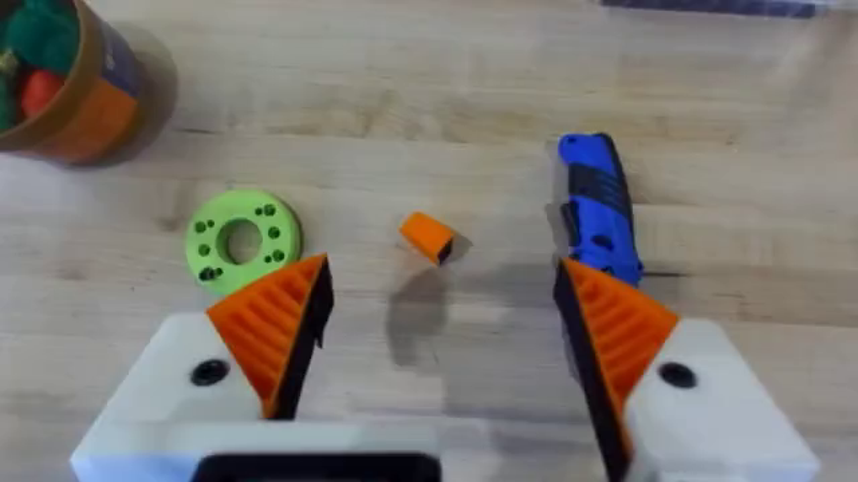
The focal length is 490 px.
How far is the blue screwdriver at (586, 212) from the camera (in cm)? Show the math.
Actual size ≈ 5.3 cm
Edges: (561, 216), (631, 205)
Apparent size = √((631 − 561)² + (216 − 205)²) = 71 px
Distance = focal length × actual size / apparent size = 490 × 5.3 / 71 = 36.6 cm
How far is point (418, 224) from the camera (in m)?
0.35
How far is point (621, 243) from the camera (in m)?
0.37
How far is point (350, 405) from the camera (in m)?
0.40
